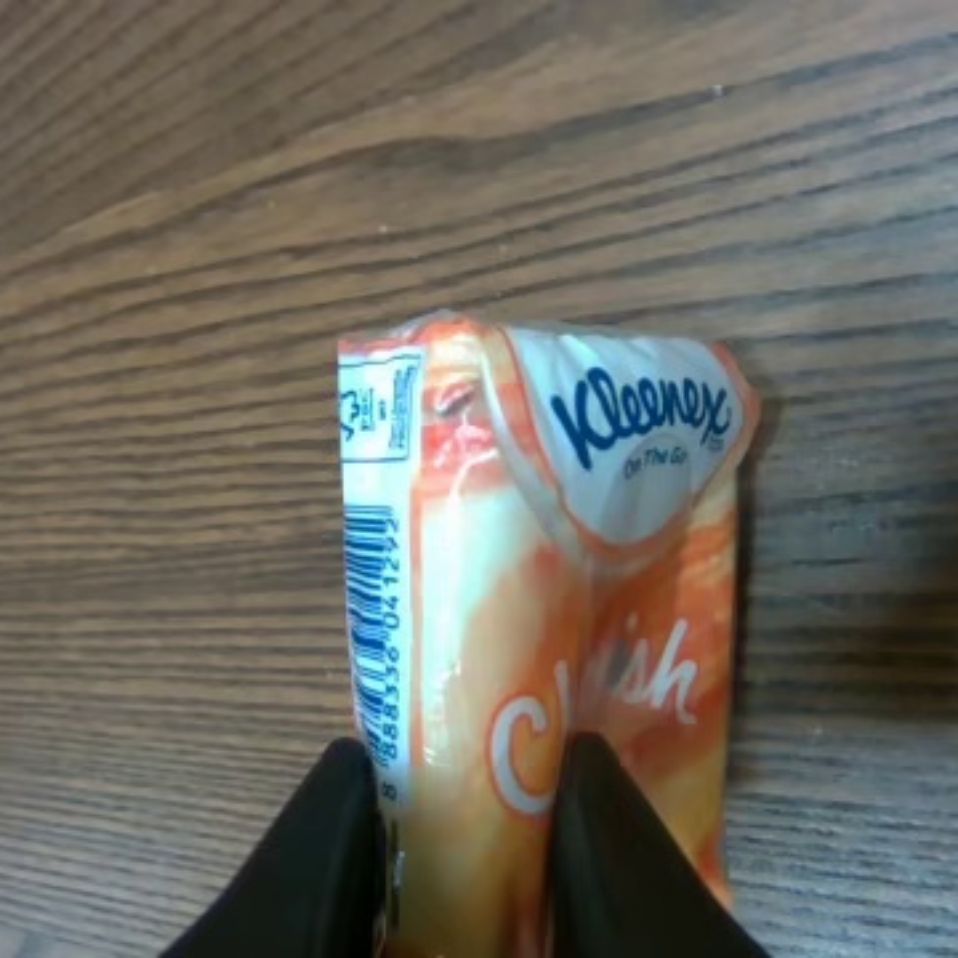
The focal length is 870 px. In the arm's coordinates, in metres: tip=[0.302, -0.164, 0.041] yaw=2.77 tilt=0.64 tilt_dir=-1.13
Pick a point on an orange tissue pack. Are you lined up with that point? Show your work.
Orange tissue pack: pixel (546, 443)
Spot straight below the gripper: (588, 689)
Error right in the image: about 0.016 m (measured in the arm's xy plane; from this camera angle, the point appears left of the landing spot)
Error up in the image: about 0.037 m
Image right, in the arm's axes = (cos(yaw), sin(yaw)) = (cos(2.77), sin(2.77)) = (-0.932, 0.363)
Image up, in the arm's axes = (-sin(yaw), cos(yaw)) = (-0.363, -0.932)
Move = error right * image right + error up * image up = 0.016 * (-0.932, 0.363) + 0.037 * (-0.363, -0.932) = (-0.028, -0.029) m
New position = tip + move = (0.302, -0.164) + (-0.028, -0.029) = (0.274, -0.193) m
Length of the move = sqrt((-0.028)^2 + (-0.029)^2) = 0.040 m
Lined up (within 0.02 m)? 0.040 >= 0.02, so no
